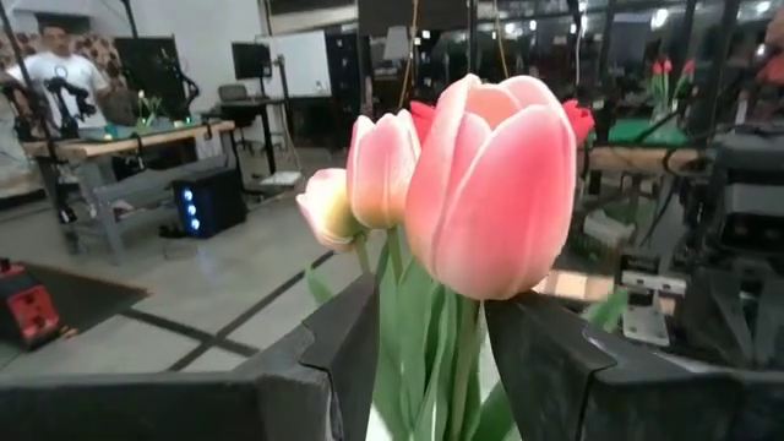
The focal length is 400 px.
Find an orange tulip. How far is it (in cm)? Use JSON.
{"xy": [322, 201], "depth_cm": 19.2}
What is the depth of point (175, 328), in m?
2.08
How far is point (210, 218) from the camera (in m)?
3.20
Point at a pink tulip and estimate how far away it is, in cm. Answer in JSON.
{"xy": [491, 190], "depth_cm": 7.7}
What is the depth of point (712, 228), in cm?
34.1
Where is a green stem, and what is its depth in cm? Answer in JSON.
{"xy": [360, 240], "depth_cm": 19.0}
